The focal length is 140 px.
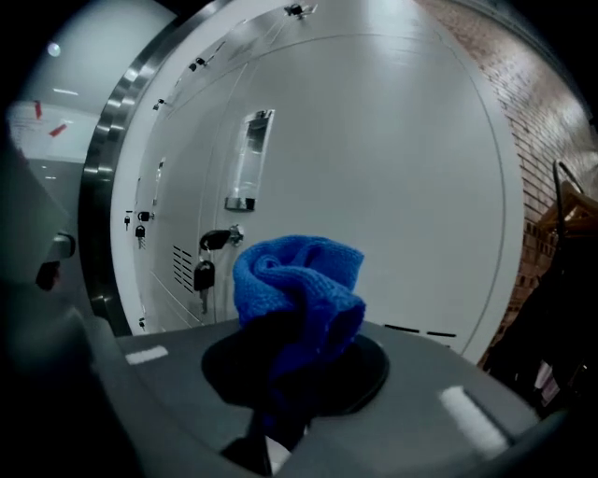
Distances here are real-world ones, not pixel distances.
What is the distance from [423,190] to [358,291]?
8.3 centimetres

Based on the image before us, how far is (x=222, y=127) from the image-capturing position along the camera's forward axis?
13.9cm

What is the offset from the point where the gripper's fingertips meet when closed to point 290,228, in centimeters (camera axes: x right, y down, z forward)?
(-0.1, -6.1, 0.3)

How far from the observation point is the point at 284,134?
4.27 inches

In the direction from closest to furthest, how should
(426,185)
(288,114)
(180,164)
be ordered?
1. (426,185)
2. (288,114)
3. (180,164)

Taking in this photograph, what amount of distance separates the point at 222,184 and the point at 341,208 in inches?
4.95

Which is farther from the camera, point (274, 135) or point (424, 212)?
point (274, 135)

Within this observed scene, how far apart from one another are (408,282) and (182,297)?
11.72 inches

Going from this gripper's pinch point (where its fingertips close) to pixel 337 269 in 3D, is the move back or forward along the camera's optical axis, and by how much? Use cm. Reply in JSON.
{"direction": "back", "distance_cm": 2.3}

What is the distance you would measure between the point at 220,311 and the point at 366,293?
0.535 ft

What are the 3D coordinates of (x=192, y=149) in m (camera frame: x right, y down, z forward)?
(-0.167, -0.139, 0.166)

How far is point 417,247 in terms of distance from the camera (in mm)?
77

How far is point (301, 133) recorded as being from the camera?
0.337 feet

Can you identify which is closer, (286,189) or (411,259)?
(411,259)

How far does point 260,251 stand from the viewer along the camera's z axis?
0.288ft

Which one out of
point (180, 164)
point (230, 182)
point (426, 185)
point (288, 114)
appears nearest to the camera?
point (426, 185)

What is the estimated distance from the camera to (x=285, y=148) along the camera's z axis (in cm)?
10.8

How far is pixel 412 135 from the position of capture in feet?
0.24

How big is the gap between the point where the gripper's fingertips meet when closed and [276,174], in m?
0.11

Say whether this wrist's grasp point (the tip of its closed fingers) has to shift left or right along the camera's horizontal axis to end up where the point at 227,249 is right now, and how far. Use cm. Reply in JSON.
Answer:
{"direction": "left", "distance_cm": 6.7}

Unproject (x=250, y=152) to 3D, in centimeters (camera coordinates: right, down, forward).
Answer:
(-4.8, -8.5, 12.2)

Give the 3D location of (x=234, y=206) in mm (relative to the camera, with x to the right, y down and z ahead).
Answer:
(-62, -31, 126)

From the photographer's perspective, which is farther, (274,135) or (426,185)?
(274,135)

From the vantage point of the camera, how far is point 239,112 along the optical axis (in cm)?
12.9

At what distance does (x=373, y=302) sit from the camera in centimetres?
8.8

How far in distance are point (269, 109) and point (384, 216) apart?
0.490ft

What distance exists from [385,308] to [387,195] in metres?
0.08
